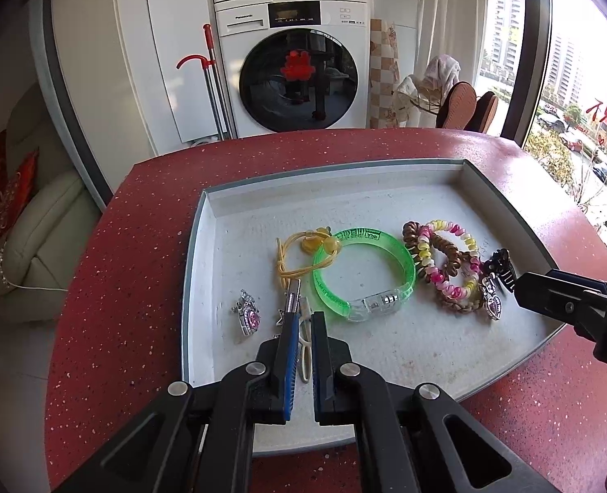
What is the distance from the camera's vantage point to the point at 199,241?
0.19m

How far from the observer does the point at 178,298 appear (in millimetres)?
185

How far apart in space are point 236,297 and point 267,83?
0.98 meters

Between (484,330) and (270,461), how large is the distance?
0.17 m

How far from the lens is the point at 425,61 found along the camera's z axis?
0.80 m

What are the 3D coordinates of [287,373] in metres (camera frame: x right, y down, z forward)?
(-0.005, 0.042, 0.075)

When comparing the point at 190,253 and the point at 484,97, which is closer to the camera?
the point at 190,253

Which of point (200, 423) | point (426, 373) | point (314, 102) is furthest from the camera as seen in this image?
point (314, 102)

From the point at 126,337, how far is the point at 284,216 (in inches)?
7.01

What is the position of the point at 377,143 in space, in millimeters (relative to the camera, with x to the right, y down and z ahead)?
(105, -148, 330)

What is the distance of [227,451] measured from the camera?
0.04 m

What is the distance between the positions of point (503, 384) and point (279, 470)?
161 millimetres

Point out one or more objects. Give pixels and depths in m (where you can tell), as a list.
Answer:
- cream plastic hair clip (305, 354)
- shallow white tray (386, 176): 0.240 m

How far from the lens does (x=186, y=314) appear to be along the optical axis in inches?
5.40

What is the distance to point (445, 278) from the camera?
15.7 cm

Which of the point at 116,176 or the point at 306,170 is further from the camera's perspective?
the point at 116,176

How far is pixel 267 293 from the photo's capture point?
18.0 cm

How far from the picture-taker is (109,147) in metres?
0.64
